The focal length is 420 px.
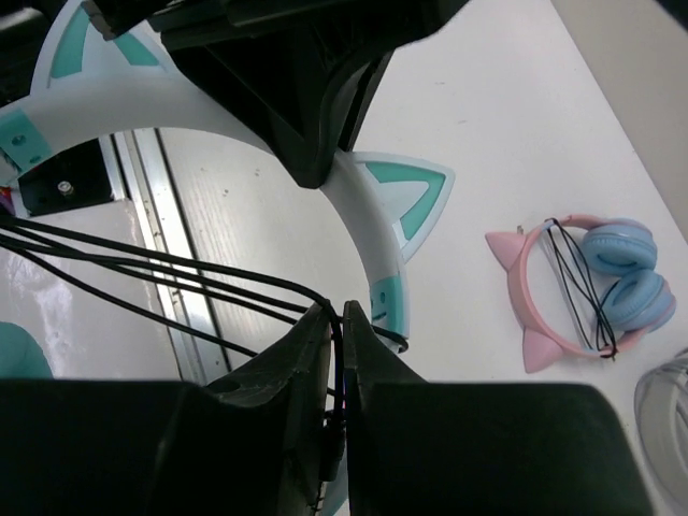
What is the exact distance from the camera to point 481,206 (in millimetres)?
537

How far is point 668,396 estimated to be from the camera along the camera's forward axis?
481 millimetres

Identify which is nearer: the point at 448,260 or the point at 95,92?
the point at 95,92

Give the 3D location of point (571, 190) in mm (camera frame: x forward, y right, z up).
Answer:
(601, 312, 92)

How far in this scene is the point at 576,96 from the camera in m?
0.68

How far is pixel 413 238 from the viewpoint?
6.93 inches

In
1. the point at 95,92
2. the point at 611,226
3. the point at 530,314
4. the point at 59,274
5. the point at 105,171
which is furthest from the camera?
the point at 611,226

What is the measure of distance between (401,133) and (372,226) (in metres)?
0.40

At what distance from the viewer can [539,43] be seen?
690mm

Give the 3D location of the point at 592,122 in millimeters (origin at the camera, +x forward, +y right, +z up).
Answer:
(670, 384, 213)

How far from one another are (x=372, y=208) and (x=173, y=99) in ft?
0.29

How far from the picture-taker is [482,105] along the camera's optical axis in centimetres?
59.8

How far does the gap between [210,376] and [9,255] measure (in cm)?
19.6

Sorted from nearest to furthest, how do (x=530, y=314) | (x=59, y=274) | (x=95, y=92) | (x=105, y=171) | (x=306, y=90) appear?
(x=306, y=90) → (x=95, y=92) → (x=59, y=274) → (x=105, y=171) → (x=530, y=314)

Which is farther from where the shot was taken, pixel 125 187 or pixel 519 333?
pixel 519 333

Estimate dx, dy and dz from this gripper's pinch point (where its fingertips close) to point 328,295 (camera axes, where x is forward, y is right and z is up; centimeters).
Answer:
(28.5, -2.0, -2.2)

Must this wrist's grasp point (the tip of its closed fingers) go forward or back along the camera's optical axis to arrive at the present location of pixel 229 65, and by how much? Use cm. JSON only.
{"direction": "back", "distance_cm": 1.9}

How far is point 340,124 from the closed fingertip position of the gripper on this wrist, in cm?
6.7

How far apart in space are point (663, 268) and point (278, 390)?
0.72 m

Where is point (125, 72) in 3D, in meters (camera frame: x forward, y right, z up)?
(0.160, -0.087, 0.070)

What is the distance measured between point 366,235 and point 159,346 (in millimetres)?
275

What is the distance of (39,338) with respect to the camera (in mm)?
339

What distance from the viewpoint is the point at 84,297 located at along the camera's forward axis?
35.9 centimetres

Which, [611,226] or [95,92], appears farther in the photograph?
[611,226]

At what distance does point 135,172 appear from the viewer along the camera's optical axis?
0.42 metres

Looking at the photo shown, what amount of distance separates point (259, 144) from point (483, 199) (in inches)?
16.41

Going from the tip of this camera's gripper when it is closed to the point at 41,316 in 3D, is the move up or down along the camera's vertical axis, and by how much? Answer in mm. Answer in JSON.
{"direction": "down", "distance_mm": 32}
